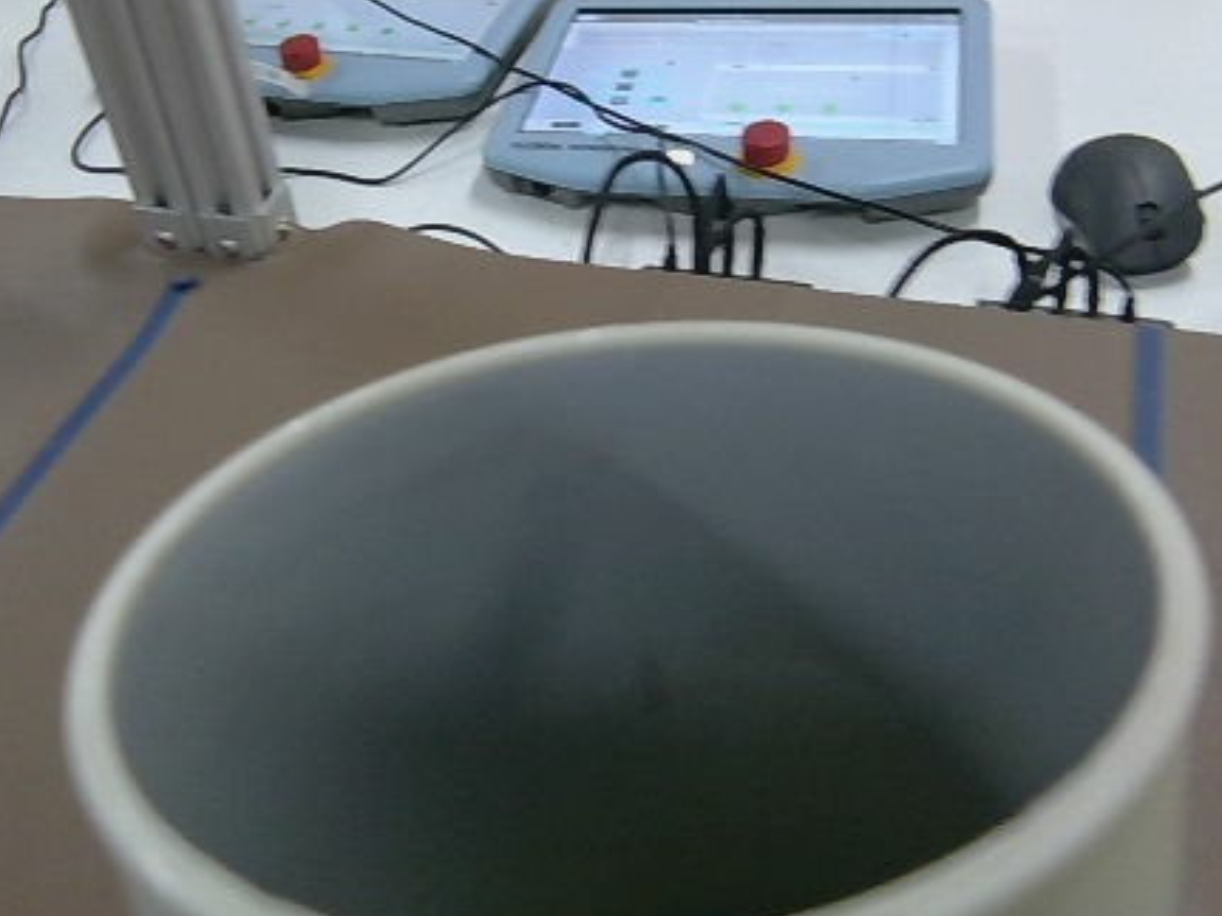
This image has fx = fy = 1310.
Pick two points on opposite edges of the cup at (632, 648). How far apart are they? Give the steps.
Real size ~ 8.8 cm
Edges: (77, 648), (1203, 648)
Size in the image = 1203 - 77 = 1126 px
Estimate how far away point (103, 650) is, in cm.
10.8
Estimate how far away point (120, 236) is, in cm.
62.3
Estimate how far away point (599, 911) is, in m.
0.155
